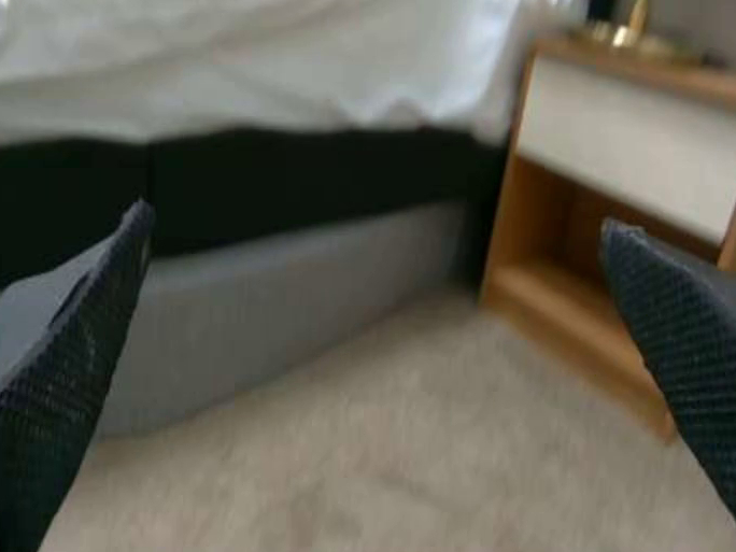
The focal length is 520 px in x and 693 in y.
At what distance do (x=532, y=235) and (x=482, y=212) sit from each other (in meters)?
0.11

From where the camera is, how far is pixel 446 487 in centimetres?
69.4

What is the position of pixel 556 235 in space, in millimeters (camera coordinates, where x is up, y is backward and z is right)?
(68, -1202, 416)

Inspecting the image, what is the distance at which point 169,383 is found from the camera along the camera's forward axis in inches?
26.43

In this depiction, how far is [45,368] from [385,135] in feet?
2.54

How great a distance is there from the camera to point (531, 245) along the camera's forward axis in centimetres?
115.8

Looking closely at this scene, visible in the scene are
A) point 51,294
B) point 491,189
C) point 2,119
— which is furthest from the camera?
point 491,189

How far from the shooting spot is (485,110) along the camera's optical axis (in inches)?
36.27

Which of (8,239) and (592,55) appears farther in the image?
(592,55)

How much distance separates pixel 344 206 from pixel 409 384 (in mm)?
236

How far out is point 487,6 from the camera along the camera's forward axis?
868 mm

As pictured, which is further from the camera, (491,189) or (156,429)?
(491,189)

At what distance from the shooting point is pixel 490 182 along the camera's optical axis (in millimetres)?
1061

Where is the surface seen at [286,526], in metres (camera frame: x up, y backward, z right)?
(-0.216, -0.605, -0.096)

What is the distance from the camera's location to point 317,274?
31.94 inches

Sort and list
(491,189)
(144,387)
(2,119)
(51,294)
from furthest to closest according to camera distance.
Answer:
(491,189)
(144,387)
(2,119)
(51,294)

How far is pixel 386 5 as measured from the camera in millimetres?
727

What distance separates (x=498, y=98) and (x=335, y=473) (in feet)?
1.86

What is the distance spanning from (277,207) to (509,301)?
1.776ft

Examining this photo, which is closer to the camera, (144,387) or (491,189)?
(144,387)

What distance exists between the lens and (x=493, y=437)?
78.9 cm

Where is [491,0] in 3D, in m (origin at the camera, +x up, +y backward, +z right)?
(0.341, -0.869, 0.200)

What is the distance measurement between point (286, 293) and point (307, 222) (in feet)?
0.28
